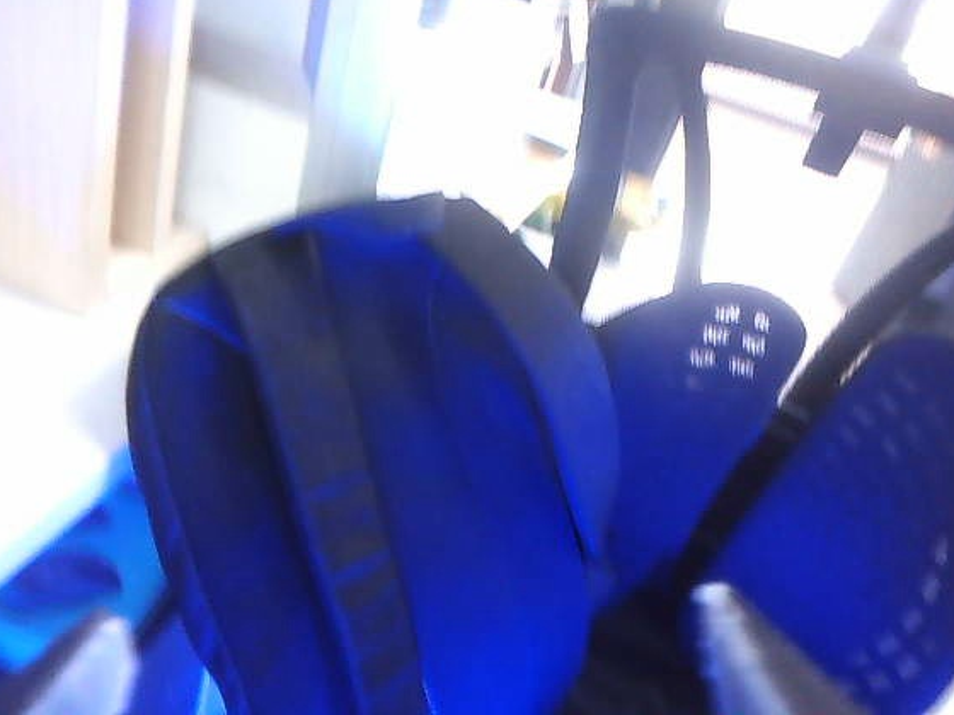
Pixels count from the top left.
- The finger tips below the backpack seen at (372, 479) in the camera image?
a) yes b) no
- a)
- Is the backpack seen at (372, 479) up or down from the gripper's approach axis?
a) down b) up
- a)
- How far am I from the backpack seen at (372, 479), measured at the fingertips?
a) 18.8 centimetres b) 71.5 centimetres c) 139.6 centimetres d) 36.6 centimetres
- d)
